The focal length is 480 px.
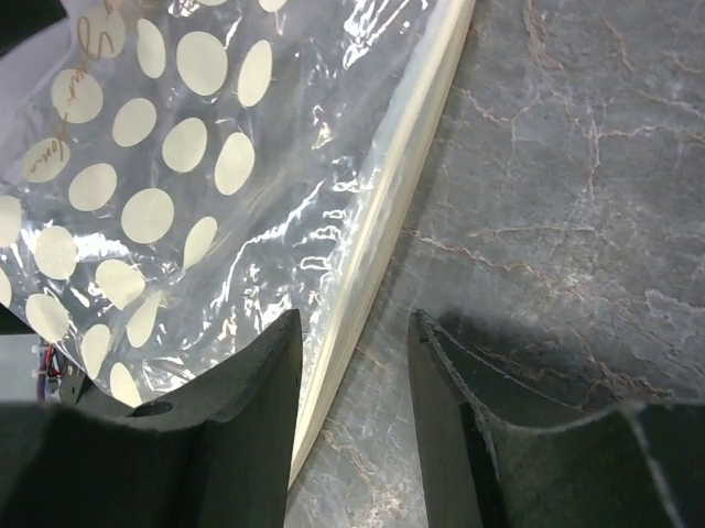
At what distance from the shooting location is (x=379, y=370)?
0.170 metres

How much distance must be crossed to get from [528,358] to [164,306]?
0.177m

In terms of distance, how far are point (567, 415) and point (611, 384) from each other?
0.055 m

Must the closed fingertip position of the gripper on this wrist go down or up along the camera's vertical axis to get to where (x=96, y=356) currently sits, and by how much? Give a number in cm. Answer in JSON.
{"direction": "down", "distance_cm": 3.6}

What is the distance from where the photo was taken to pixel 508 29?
0.141 metres

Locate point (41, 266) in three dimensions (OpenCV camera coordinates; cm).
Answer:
(-18.1, 0.2, 27.7)

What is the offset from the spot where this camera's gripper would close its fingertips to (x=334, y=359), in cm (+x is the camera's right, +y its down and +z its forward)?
(-0.7, 1.7, 2.4)

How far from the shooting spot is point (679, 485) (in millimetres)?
30

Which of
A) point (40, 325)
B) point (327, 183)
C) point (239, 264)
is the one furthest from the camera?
point (40, 325)

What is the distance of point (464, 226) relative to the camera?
0.487ft

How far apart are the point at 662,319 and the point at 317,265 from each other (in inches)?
4.38

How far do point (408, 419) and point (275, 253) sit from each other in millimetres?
82

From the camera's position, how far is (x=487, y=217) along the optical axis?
143 millimetres

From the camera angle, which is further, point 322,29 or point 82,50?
point 82,50

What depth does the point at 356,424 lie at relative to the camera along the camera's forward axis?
176mm

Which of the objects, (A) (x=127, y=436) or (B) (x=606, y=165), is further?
(B) (x=606, y=165)

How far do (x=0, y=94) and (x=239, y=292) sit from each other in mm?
578

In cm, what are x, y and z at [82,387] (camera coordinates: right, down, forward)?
(-21.4, 9.8, 37.7)

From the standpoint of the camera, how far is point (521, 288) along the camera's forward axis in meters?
0.134

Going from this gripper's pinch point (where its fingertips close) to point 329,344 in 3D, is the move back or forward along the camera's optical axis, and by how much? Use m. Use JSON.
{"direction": "forward", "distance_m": 0.021}

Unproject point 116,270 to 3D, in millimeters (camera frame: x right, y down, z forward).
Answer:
(-136, 4, 275)

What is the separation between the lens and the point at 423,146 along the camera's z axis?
15.5 centimetres

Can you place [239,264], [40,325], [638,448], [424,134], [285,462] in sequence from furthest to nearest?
[40,325] → [239,264] → [424,134] → [285,462] → [638,448]

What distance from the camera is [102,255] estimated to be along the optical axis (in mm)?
281

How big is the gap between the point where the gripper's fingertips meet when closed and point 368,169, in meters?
0.053

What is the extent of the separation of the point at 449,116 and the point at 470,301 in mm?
61

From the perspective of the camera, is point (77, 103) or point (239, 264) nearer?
point (239, 264)
